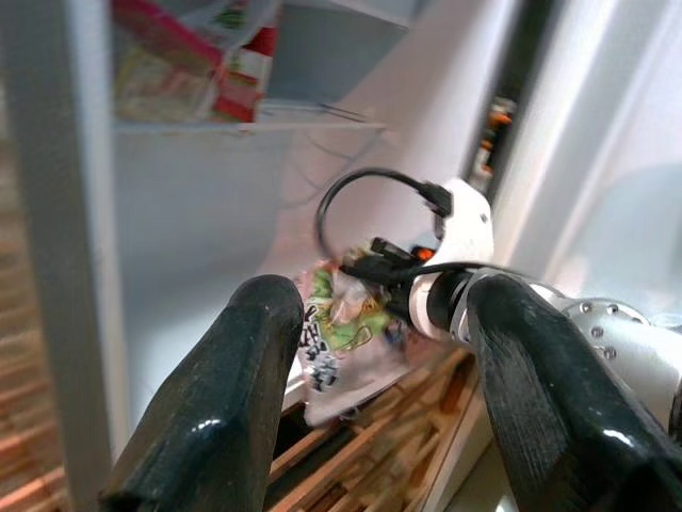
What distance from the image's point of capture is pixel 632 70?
0.362m

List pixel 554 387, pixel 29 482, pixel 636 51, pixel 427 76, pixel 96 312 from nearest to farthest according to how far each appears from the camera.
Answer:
pixel 554 387
pixel 96 312
pixel 29 482
pixel 636 51
pixel 427 76

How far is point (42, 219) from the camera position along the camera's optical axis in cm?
16.6

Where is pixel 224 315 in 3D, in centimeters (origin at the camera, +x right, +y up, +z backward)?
(-2.2, -1.1, -8.0)

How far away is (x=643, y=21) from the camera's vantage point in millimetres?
342

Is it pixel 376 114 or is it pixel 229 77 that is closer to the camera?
pixel 229 77

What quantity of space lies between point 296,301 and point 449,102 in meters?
0.397

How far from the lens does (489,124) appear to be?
425 millimetres

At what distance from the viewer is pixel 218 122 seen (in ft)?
1.124

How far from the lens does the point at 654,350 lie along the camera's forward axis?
214mm

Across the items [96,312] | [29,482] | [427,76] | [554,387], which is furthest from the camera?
[427,76]

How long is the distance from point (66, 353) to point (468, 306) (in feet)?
0.615

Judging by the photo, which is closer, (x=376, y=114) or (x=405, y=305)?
(x=405, y=305)

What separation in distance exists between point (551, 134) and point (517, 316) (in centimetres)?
37.4

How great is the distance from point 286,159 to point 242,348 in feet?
1.575

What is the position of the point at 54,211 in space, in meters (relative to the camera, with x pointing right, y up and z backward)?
(-0.114, 0.018, -0.168)

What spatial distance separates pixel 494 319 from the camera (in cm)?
8.7

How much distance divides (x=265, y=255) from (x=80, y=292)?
1.188 feet

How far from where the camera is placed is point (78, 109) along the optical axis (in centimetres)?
15.8

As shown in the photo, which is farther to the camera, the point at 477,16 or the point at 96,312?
the point at 477,16

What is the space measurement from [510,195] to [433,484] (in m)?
0.574

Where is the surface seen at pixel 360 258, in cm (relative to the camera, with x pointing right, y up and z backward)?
(1.1, -0.1, -31.3)

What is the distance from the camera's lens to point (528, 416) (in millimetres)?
69
